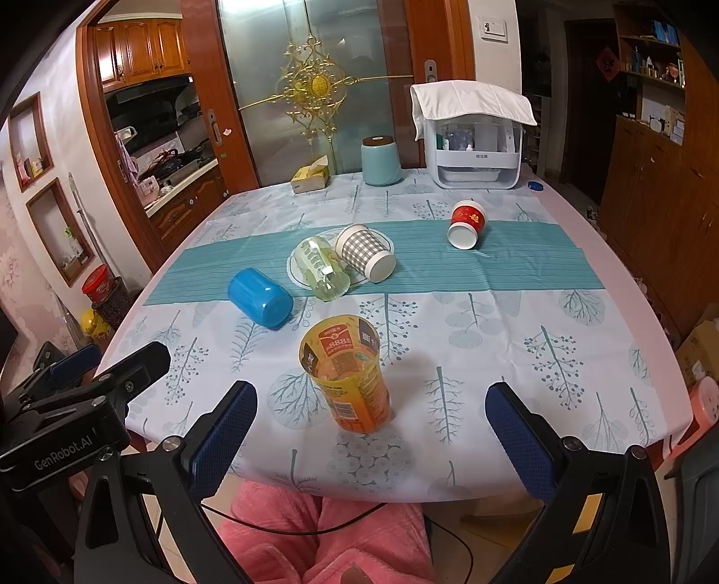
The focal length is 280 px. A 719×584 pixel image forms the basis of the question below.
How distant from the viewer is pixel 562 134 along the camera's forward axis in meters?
2.549

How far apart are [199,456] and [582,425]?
44.5 centimetres

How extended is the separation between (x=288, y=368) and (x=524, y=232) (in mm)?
647

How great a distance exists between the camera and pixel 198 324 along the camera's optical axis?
1.752 ft

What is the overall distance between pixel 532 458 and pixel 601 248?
797 millimetres

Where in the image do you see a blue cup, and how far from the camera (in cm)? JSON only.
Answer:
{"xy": [259, 298], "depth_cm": 46.2}

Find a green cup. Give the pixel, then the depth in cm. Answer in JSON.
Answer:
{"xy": [321, 268], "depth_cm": 49.4}

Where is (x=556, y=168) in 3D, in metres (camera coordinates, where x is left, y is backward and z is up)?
(-2.726, -2.991, 2.073)

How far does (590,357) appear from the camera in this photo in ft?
1.182

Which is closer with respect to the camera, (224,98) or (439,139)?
(439,139)

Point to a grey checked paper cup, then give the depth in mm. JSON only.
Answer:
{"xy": [365, 254], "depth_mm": 515}

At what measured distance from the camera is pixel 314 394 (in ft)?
1.294

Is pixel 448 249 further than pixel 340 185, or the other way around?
pixel 340 185

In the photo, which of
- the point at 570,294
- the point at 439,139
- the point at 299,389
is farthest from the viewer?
the point at 439,139

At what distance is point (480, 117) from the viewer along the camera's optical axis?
2.188 ft

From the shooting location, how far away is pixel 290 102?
879 millimetres

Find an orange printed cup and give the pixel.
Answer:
[348,373]

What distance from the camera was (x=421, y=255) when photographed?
59.8 centimetres

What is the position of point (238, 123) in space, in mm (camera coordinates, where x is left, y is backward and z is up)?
(582, -900, 812)

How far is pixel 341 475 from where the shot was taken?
1.008 feet

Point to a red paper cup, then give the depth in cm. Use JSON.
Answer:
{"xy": [468, 223], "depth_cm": 54.9}

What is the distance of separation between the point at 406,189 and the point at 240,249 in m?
0.569
